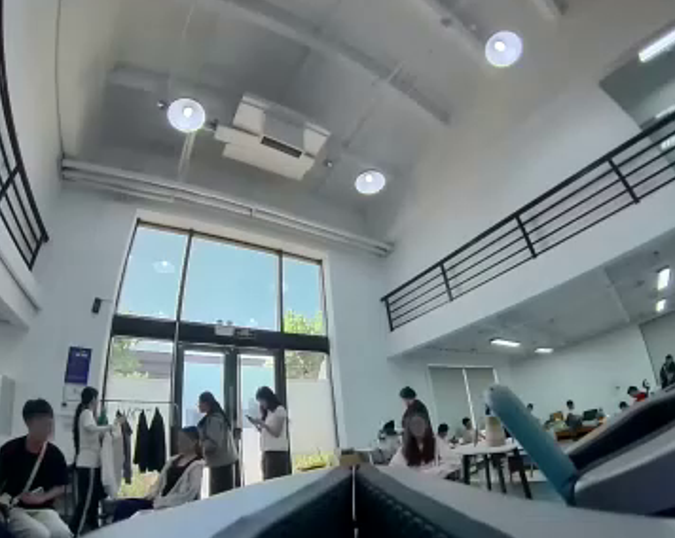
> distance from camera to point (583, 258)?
I'd estimate 286.0 cm.
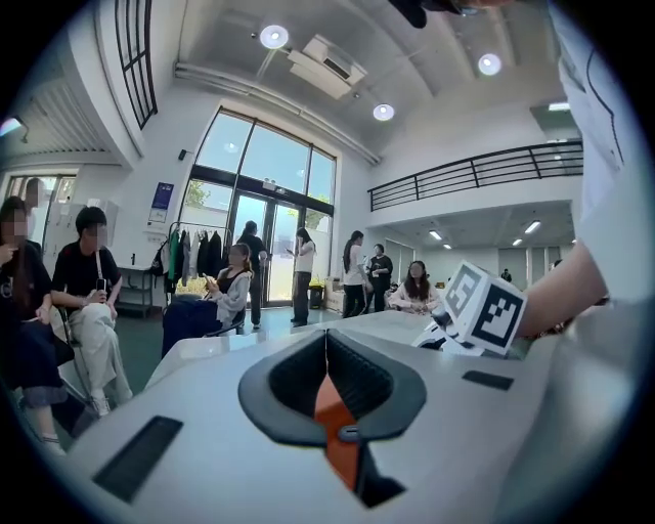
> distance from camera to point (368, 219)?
I'd estimate 470.4 cm.
